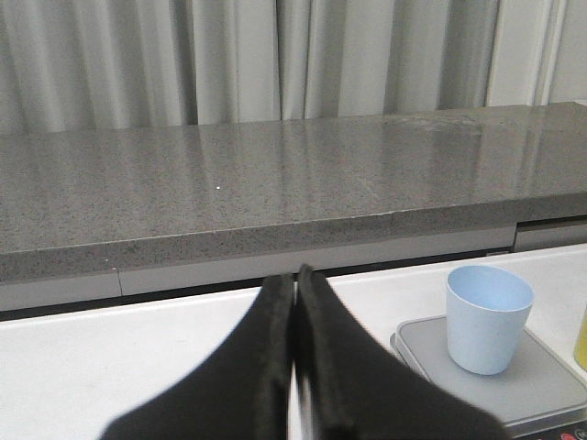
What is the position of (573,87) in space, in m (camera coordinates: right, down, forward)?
(0.821, -0.329, 1.332)

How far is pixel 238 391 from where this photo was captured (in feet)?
0.221

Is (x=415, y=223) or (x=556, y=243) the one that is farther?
(x=556, y=243)

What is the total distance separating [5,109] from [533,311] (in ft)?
3.744

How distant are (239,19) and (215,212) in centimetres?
62.7

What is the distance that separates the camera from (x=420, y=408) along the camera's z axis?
63 mm

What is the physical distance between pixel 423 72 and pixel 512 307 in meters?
0.948

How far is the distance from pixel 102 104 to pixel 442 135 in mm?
809

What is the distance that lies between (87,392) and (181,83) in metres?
0.806

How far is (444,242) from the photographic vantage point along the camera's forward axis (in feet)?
2.259

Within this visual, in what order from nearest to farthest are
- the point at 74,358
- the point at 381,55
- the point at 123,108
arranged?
the point at 74,358 → the point at 123,108 → the point at 381,55

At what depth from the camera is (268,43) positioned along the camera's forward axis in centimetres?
110.7

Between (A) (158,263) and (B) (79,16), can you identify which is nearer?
(A) (158,263)

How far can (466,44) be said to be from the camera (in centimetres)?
124.4

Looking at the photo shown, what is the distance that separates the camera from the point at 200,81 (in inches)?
43.98

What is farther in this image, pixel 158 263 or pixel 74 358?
pixel 158 263

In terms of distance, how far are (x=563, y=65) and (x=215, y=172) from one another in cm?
108.6

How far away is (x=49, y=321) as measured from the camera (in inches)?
22.77

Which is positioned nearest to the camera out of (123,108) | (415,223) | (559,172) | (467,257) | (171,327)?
(171,327)

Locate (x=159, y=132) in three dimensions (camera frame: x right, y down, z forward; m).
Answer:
(-0.325, -0.162, 1.085)

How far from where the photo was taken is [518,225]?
70.9 cm

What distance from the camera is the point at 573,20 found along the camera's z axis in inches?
48.94

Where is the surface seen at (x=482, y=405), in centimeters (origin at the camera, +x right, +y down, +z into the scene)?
(16.7, 18.2, 40.1)
